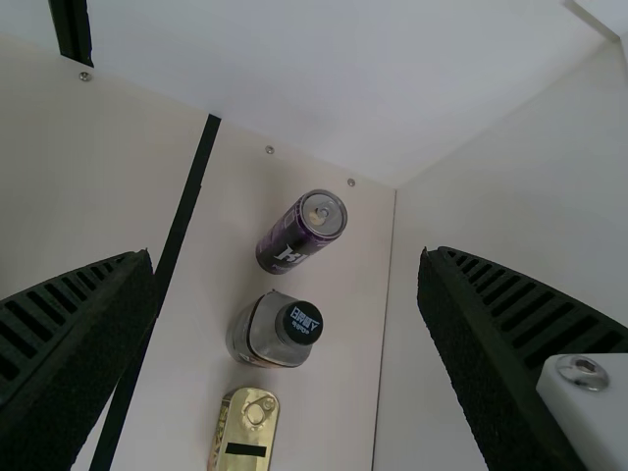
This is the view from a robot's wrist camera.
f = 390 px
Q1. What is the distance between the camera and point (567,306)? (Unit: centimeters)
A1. 7.7 centimeters

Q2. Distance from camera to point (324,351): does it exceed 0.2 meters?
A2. Yes

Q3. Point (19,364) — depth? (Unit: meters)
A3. 0.066 meters

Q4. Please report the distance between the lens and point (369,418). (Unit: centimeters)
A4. 50.5 centimeters

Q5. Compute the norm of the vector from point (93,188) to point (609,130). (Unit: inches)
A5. 21.0 inches

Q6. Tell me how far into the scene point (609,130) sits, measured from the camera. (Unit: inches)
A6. 13.1 inches

